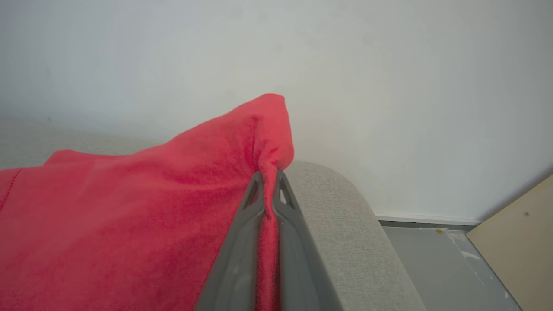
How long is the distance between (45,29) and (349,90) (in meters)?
0.46

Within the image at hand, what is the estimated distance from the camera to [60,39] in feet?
0.91

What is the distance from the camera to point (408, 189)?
1.741ft

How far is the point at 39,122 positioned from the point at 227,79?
342mm

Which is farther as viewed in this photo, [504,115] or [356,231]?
[504,115]

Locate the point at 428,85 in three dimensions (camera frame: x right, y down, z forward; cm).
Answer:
(26.4, -15.1, 36.4)

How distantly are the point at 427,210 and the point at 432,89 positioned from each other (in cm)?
37.3

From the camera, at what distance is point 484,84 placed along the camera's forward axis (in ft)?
1.22

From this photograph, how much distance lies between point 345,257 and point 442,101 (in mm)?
361

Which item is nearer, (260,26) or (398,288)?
(398,288)

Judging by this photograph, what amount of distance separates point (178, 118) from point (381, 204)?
1.704 feet

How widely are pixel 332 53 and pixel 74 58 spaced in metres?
0.38

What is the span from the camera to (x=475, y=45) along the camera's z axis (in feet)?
1.08

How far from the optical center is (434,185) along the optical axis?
0.53 meters

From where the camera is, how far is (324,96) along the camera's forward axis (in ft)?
1.19

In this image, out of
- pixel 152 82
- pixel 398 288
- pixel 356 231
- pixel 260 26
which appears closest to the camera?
pixel 398 288

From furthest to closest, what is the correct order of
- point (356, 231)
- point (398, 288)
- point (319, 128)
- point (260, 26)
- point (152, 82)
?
point (319, 128)
point (152, 82)
point (260, 26)
point (356, 231)
point (398, 288)

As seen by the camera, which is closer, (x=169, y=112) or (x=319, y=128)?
(x=169, y=112)

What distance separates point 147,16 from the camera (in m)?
0.27

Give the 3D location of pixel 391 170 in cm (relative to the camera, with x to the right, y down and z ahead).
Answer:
(26.1, -0.3, 48.4)

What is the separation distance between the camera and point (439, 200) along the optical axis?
0.58 metres

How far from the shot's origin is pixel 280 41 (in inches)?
12.04

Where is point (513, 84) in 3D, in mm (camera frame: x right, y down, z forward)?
(457, -170, 384)
